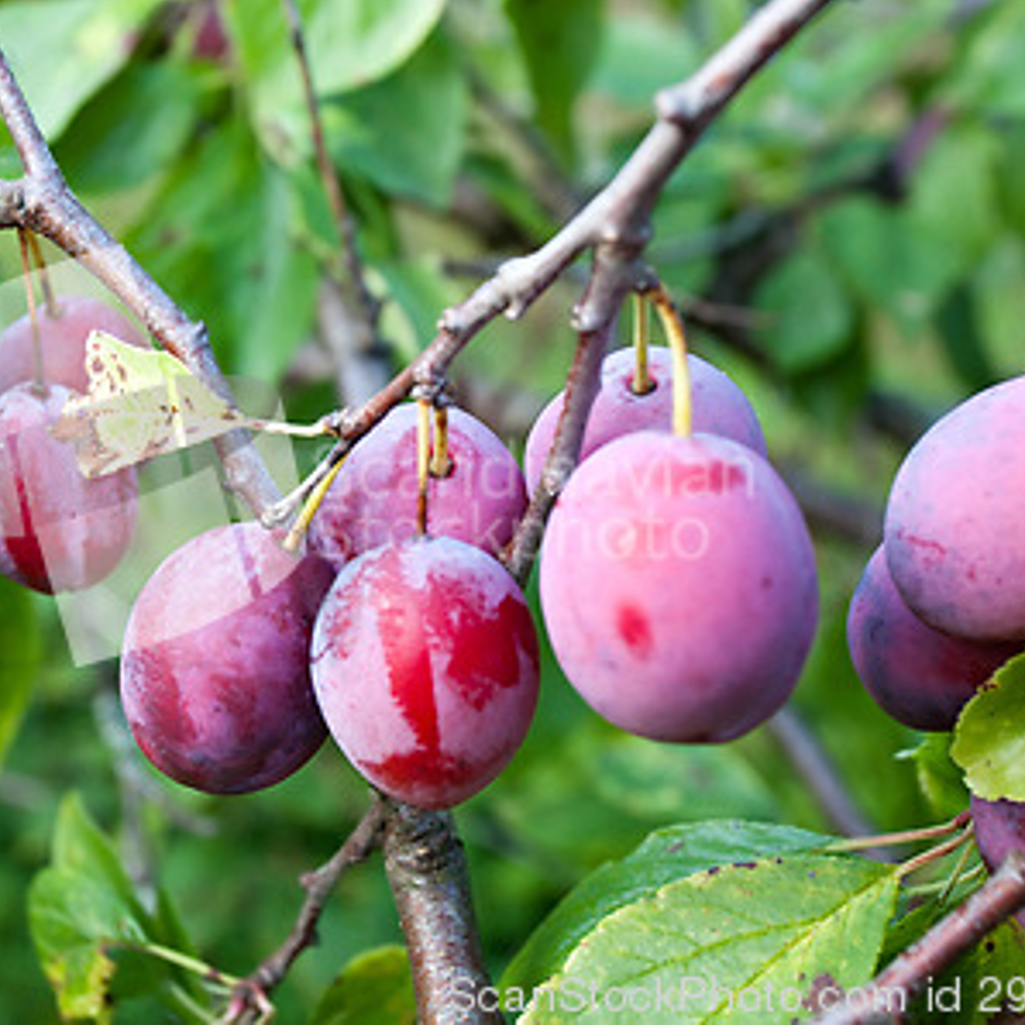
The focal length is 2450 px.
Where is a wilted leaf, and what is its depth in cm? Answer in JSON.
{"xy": [139, 407], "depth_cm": 33.6}
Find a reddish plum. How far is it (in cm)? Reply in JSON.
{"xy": [679, 586], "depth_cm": 30.3}
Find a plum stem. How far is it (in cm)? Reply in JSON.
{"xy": [675, 362], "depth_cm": 31.1}
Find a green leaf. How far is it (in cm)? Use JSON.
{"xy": [641, 885], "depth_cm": 38.9}
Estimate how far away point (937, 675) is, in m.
0.35
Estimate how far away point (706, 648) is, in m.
0.30
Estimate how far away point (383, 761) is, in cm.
32.3
